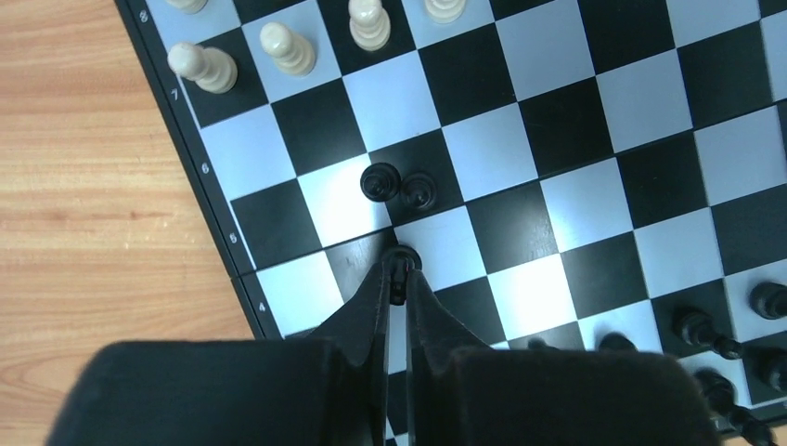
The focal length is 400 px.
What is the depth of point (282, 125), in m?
0.164
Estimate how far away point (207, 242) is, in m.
0.191
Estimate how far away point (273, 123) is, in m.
0.164
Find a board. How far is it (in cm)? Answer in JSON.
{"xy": [586, 113], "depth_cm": 15.8}
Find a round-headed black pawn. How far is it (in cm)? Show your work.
Location: (380, 180)
Opposite edges: (360, 182), (400, 182)
Apparent size = 400 − 360 = 40 px
True size ≈ 1.6 cm
Distance from the camera = focal length × true size ÷ apparent size = 400 × 1.6 ÷ 40 = 16.0 cm
